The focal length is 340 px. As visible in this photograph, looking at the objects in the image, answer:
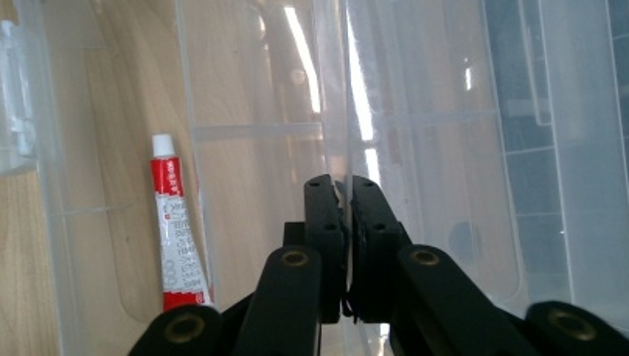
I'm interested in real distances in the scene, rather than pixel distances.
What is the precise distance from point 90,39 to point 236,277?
0.214 m

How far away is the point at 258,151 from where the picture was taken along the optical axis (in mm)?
290

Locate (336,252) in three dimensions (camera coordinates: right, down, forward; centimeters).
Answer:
(0.5, 1.8, 8.2)

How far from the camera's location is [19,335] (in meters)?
0.223

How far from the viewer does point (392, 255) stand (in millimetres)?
81

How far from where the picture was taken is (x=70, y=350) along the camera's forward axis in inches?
9.16

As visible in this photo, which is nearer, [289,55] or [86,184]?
[86,184]

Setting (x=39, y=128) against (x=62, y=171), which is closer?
(x=39, y=128)

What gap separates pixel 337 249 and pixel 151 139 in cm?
22.7

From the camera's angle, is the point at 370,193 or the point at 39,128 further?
the point at 39,128

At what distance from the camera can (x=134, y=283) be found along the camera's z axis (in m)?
0.250

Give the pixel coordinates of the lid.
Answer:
(448, 109)

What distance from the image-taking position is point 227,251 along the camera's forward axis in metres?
0.276

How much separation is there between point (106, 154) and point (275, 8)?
18.9 centimetres

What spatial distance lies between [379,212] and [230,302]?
0.737 feet

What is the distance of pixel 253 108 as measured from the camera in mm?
291

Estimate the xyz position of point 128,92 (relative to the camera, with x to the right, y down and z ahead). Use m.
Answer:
(-0.143, -0.066, 0.256)

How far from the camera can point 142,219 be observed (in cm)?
25.4
